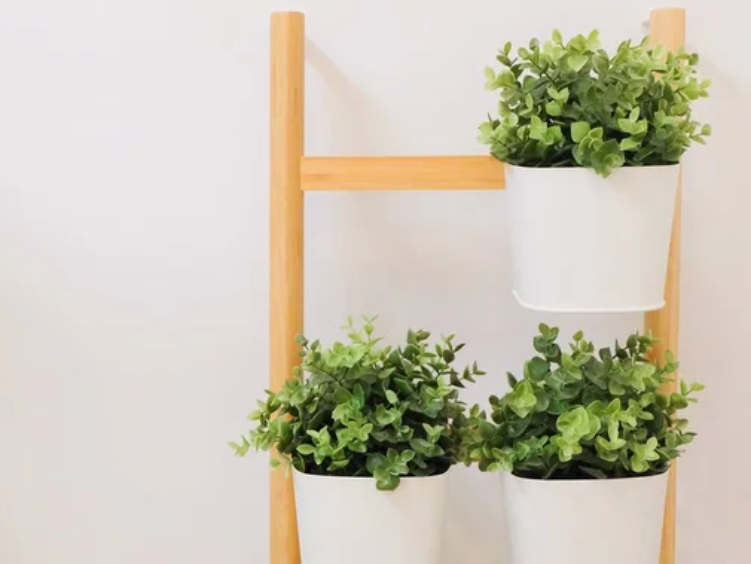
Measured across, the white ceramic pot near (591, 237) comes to 0.4ft.
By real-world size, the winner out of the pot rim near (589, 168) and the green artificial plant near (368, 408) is the green artificial plant.
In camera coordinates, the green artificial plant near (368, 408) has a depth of 4.8ft.
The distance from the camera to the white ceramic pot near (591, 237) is 4.7ft.
